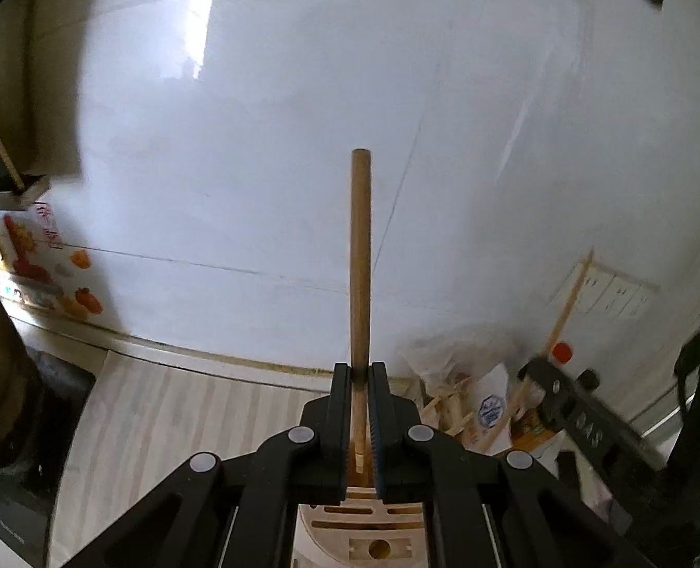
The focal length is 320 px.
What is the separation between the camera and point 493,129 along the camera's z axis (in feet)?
0.775

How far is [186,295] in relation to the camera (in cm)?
37.5

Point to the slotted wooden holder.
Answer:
(370,523)

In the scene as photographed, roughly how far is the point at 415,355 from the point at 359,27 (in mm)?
396

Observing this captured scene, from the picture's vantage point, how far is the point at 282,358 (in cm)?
46.4

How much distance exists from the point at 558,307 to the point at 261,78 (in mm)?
467

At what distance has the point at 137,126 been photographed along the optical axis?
221mm

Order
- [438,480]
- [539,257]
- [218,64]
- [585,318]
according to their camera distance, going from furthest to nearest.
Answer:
1. [585,318]
2. [539,257]
3. [218,64]
4. [438,480]

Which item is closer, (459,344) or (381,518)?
(381,518)

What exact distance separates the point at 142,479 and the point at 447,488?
1.562 ft

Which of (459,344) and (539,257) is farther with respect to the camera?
(459,344)

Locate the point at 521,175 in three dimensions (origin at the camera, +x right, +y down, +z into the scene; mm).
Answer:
(169, -108, 265)

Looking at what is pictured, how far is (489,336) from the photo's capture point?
1.401ft

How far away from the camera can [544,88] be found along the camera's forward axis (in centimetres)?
20.1

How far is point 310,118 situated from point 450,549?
0.902 ft

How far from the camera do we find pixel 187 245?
0.323m

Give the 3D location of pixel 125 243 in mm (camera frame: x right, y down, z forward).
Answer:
(-277, -51, 315)

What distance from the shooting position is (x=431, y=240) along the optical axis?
32.1 cm
